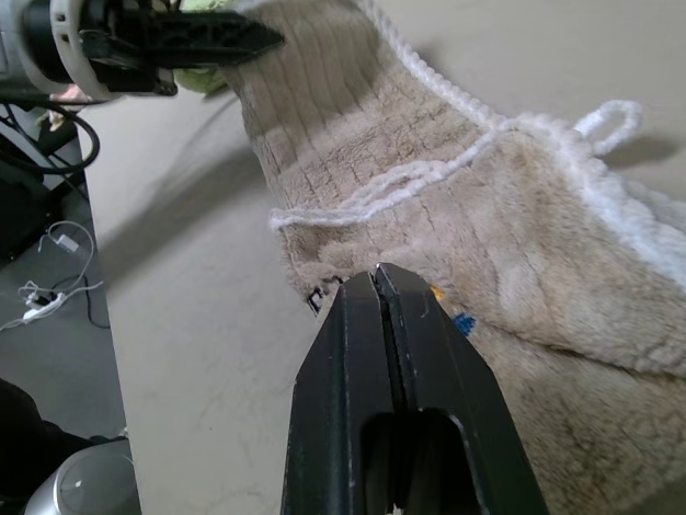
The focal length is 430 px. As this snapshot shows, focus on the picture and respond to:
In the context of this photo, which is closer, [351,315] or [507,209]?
[351,315]

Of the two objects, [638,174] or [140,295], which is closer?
[638,174]

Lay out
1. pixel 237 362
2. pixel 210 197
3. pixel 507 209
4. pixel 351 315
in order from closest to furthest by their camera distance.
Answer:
pixel 351 315 → pixel 507 209 → pixel 237 362 → pixel 210 197

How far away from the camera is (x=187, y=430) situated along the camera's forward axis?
0.185 meters

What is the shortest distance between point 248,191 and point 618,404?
0.222 m

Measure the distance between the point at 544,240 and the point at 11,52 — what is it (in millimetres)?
266

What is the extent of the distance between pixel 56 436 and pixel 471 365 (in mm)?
416

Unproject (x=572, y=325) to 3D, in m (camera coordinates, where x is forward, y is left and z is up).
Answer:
(0.101, -0.054, -0.016)

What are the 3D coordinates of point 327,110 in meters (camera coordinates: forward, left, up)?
(0.244, 0.009, 0.083)

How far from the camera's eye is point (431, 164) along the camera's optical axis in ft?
0.589

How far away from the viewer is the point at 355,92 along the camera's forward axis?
0.808 ft

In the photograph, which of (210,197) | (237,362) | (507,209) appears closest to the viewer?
(507,209)

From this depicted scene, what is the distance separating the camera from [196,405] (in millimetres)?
190

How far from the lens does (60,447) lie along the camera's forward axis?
35.2cm

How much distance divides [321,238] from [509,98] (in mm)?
127

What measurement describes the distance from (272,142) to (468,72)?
0.117m

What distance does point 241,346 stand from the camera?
19.8 centimetres

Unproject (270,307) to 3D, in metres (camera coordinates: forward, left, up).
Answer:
(0.204, 0.034, -0.024)

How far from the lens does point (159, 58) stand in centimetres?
22.4

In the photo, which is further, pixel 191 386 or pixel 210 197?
pixel 210 197

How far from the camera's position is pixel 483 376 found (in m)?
0.065

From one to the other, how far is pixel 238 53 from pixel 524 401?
213 mm

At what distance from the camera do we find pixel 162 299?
24.6 cm
